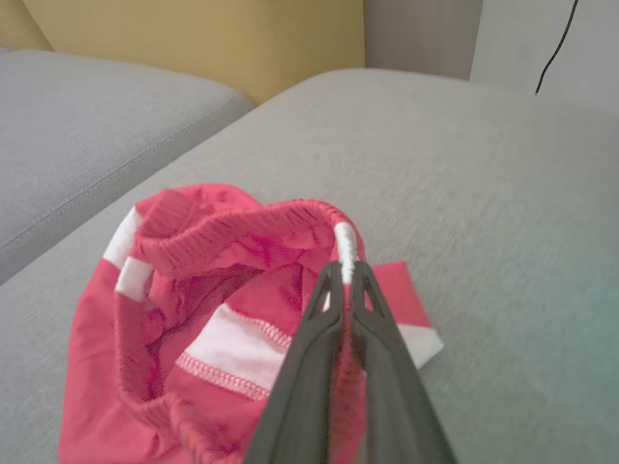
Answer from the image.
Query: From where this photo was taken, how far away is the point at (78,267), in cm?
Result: ~27.1 centimeters.
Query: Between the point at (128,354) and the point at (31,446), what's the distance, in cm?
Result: ~7.6 centimeters.
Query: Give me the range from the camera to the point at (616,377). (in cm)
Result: ~16.1 centimeters.
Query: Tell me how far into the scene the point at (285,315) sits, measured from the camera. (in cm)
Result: ~16.2 centimeters.
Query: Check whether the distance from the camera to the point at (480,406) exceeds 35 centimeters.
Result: No.
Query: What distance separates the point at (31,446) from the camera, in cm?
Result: ~17.0 centimeters.
